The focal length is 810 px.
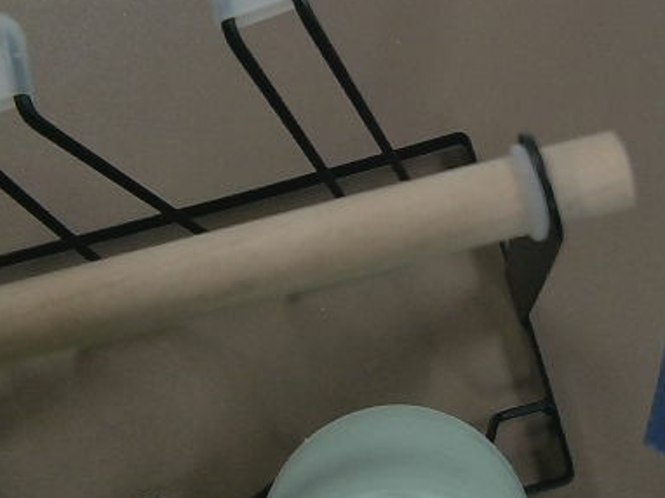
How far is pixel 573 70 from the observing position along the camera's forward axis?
0.315 m

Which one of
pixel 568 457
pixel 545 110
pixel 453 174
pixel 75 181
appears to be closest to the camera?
pixel 453 174

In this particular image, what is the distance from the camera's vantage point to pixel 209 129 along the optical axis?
0.336m

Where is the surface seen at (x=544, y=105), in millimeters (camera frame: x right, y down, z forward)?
(84, -57, 315)

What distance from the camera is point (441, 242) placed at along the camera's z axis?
140 mm

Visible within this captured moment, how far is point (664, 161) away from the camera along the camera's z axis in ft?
0.996

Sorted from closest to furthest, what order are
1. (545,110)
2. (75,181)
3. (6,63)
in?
(6,63) → (545,110) → (75,181)

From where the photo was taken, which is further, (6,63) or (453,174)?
(6,63)

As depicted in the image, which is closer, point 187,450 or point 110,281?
point 110,281

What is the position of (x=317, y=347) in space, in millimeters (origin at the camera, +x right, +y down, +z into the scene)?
(-5, 37, 313)

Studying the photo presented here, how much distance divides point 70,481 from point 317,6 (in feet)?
0.695

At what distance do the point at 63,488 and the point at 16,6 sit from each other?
0.675ft

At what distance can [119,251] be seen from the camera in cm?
33.2

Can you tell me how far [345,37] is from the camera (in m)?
0.334

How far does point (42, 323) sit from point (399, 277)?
18.3 cm

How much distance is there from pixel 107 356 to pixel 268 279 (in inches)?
7.97

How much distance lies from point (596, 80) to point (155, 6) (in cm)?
19.0

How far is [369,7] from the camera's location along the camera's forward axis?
13.17 inches

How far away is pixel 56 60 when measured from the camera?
354 millimetres

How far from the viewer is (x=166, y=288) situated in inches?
5.63

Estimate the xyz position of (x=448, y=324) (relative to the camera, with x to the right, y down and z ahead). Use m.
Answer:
(0.044, 0.029, 0.306)

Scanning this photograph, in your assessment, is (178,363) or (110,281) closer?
(110,281)
